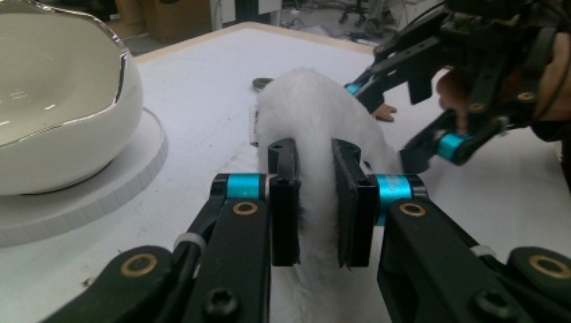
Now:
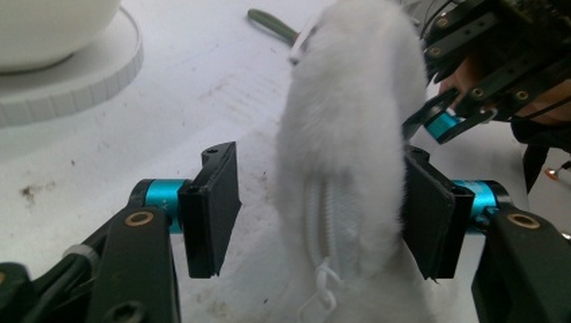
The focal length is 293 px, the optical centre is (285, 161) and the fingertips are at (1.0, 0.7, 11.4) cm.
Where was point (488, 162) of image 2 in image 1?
[515, 169]
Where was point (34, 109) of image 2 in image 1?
[87, 212]
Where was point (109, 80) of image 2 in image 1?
[142, 173]
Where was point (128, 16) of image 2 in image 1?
[152, 114]
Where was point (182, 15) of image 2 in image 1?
[197, 100]
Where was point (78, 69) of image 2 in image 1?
[117, 171]
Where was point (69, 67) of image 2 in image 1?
[109, 172]
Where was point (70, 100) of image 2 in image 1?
[113, 198]
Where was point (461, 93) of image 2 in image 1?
[459, 112]
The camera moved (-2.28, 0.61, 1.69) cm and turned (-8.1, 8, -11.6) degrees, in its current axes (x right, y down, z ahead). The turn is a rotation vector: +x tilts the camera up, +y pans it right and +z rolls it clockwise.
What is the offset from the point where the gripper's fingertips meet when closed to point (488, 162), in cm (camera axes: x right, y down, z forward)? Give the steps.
Same point in image 1: (515, 169)
Lens distortion: small
Without the rotation = (515, 169) rotated by (8.1, -8, 11.6) degrees = (453, 167)
Parallax in x = 453 − 488 = -35 px
Pixels from centre = 453 − 285 = 168 px
Depth = (focal length × move right − pixels from centre × move ahead) / parallax = (293 × (-2.28) − 168 × 1.69) / (-35) = (-668.04 − 283.92) / (-35) = -951.96 / (-35) = 27.2 cm
Right of the camera ≈ 19.0 cm
Down from the camera ≈ 0.1 cm
From the fingertips = (right, down, depth) − fingertips = (19.0, 0.1, 27.2) − (1.0, 0.7, 11.4) = (18.0, -0.6, 15.8) cm
Between the fingers? no
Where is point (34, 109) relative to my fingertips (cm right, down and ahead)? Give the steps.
Same point in image 1: (87, 212)
Lens distortion: small
Without the rotation = (87, 212) rotated by (8.1, -8, 11.6) degrees = (19, 124)
Parallax in x = 19 − 34 = -15 px
Pixels from centre = 19 − 285 = -266 px
Depth = (focal length × move right − pixels from centre × move ahead) / parallax = (293 × (-2.28) − (-266) × 1.69) / (-15) = (-668.04 − (-449.54)) / (-15) = -218.5 / (-15) = 14.6 cm
Right of the camera ≈ -12.7 cm
Down from the camera ≈ -2.6 cm
From the fingertips = (right, down, depth) − fingertips = (-12.7, -2.6, 14.6) − (1.0, 0.7, 11.4) = (-13.7, -3.3, 3.2) cm
Between the fingers? no
